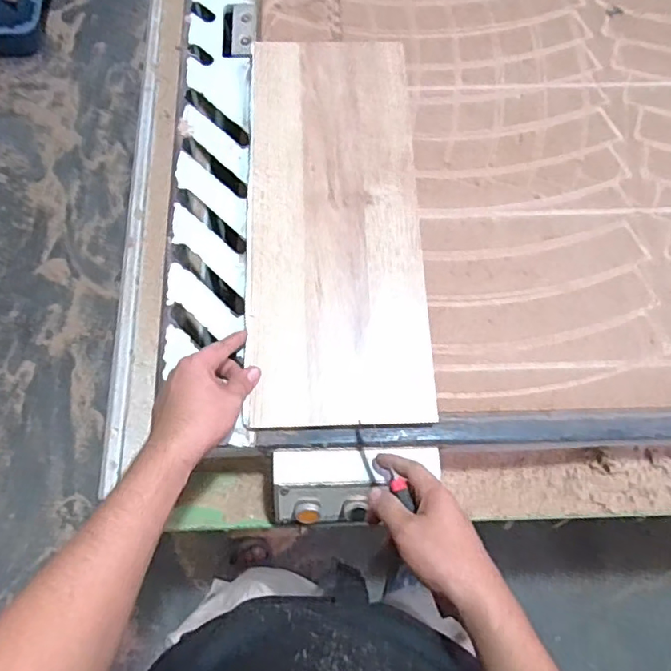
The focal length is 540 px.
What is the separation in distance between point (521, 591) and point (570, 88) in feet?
3.56

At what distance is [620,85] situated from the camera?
0.74m

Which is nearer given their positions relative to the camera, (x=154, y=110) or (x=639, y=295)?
(x=639, y=295)

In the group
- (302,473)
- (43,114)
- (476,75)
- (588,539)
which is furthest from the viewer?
(43,114)

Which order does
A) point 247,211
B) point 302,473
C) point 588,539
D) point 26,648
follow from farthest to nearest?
1. point 588,539
2. point 247,211
3. point 302,473
4. point 26,648

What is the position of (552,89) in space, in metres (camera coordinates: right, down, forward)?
(0.292, -0.333, 0.734)

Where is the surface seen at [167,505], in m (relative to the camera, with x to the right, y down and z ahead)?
(-0.146, 0.147, 0.472)

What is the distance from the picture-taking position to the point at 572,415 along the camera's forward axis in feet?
2.00

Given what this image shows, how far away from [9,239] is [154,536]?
148.6 centimetres

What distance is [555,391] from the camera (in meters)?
0.61

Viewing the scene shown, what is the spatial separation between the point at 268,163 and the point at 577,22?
1.600 feet

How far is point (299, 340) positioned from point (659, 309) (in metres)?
0.42

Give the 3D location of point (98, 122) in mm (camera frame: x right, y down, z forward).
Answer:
(-772, -696, 1739)

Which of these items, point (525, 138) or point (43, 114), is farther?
point (43, 114)

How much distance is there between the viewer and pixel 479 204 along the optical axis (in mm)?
679

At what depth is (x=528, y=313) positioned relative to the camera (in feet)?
2.10

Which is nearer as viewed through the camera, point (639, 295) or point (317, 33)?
point (639, 295)

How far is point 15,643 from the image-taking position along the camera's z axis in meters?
0.35

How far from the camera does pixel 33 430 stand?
1.44m

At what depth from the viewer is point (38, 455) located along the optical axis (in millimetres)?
1425

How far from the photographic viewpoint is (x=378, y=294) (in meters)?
0.64

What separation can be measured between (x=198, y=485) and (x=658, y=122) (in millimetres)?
770

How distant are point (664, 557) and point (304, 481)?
1.19 metres
